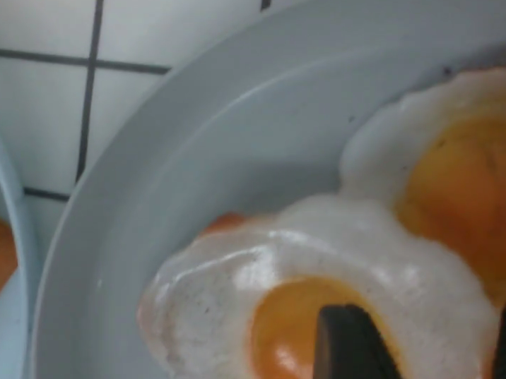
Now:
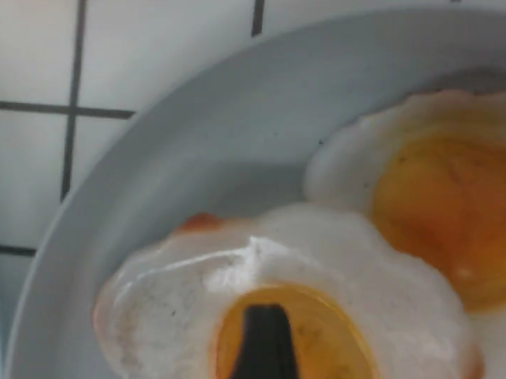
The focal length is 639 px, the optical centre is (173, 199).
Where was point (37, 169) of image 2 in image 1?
[64, 119]
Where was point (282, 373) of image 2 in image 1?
on the gripper
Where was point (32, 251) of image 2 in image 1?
[59, 195]
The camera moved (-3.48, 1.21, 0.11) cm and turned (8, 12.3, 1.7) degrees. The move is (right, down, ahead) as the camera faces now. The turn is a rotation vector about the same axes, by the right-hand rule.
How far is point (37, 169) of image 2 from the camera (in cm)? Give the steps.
Match in image 1: (64, 119)
Lens distortion: small
Corrected for the turn = (64, 119) rotated by (-8, -12.3, -1.7) degrees = (-85, 212)
Disparity in x = -85 - 37 = -122 px
Pixels from centre = -85 - 173 = -258 px
Depth = (focal length * move right - pixels from centre * move ahead) / disparity = (639 * (-3.48) - (-258) * 0.11) / (-122) = (-2223.72 - (-28.38)) / (-122) = -2195.34 / (-122) = 18.0 cm
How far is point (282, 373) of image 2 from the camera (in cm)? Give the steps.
Match in image 1: it moves with the camera, so can't triangulate
Estimated depth ~ 9.2 cm
